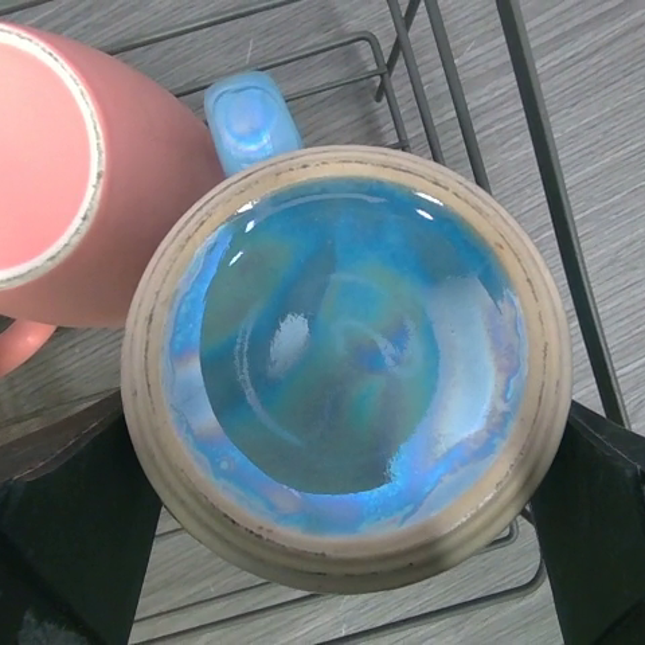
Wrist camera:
Does the width of the blue butterfly mug near <348, 348> fall short of 0.2 meters? (Y/N)
Answer: Y
Someone wants to drag the pink mug near <28, 161> to the dish rack near <384, 74>. Do they drag it right or left in the picture?
Answer: right
Which way does the blue butterfly mug near <348, 348> have to go in the picture to reach the pink mug near <28, 161>? Up or down?
Answer: up
Is the dish rack near <384, 74> supposed to come closer to the camera or go farther from the camera to get to the pink mug near <28, 161>?
Answer: closer
Going by the photo, to move the blue butterfly mug near <348, 348> to where the pink mug near <28, 161> is, would you go right or left?
Answer: left
To reach the dish rack near <384, 74>, which is stationary, would the blue butterfly mug near <348, 348> move closer to the camera or farther from the camera?
Answer: farther
In the image, should the dish rack near <384, 74> move up or down to reach the blue butterfly mug near <348, 348>?
Answer: down
